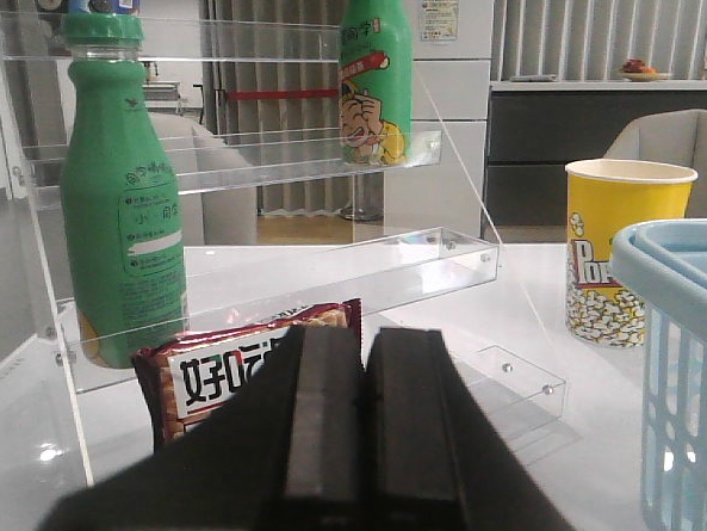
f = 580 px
**Question:** How far away from the viewer does the spot at pixel (596, 171) sit? No need to be exact. Tell me briefly.
**Answer:** Estimated at 0.61m.

**Question:** how far away is the spot at pixel (402, 523) from the camera in this shot
No need to be exact. Answer in a sentence.
**Answer:** I'd estimate 0.07m.

**Question:** Can you tell how far the spot at pixel (597, 409) is from the camera? No need to be exact. Tell me briefly.
**Answer:** Estimated at 0.50m.

**Question:** Nearer to camera: the spot at pixel (51, 364), or the spot at pixel (292, 322)? Answer in a sentence.
**Answer:** It's the spot at pixel (292, 322).

